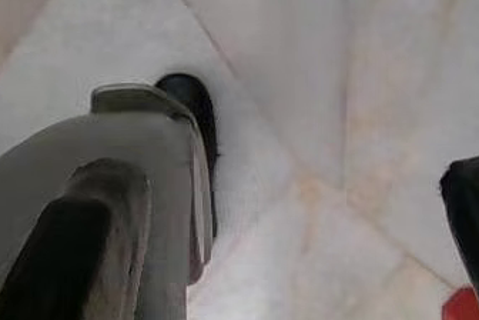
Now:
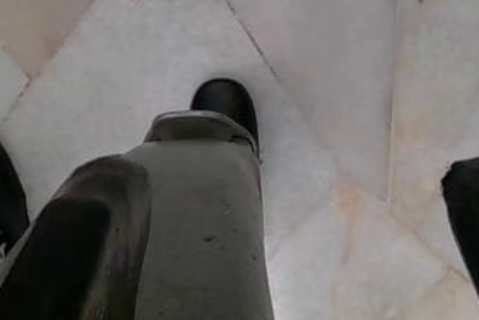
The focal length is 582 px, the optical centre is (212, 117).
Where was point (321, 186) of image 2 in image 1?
[279, 177]
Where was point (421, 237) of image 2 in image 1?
[378, 225]
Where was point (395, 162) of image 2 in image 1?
[351, 152]
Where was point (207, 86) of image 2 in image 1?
[164, 81]
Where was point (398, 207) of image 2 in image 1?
[355, 197]
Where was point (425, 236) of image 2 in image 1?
[382, 224]
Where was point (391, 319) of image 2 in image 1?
[351, 306]
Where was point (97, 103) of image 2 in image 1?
[55, 100]
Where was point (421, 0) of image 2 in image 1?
out of view
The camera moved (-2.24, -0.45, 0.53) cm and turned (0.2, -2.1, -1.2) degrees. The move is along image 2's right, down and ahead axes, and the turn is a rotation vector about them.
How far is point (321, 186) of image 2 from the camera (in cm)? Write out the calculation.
In image 1: (279, 177)
Lens distortion: small
Without the rotation = (279, 177) rotated by (-0.2, 2.1, 1.2) degrees = (299, 181)
Shift in x = 299 - 321 = -22 px
Pixels from centre = 299 - 212 = 87 px
Depth = (focal length * move right - pixels from centre * move ahead) / shift = (582 * (-2.24) - 87 * 0.53) / (-22) = (-1303.68 - 46.11) / (-22) = -1349.79 / (-22) = 61.4 cm
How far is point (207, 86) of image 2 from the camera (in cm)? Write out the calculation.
In image 1: (164, 81)
Lens distortion: small
Without the rotation = (164, 81) rotated by (-0.2, 2.1, 1.2) degrees = (186, 82)
Shift in x = 186 - 207 = -21 px
Pixels from centre = 186 - 212 = -26 px
Depth = (focal length * move right - pixels from centre * move ahead) / shift = (582 * (-2.24) - (-26) * 0.53) / (-21) = (-1303.68 - (-13.78)) / (-21) = -1289.9 / (-21) = 61.4 cm
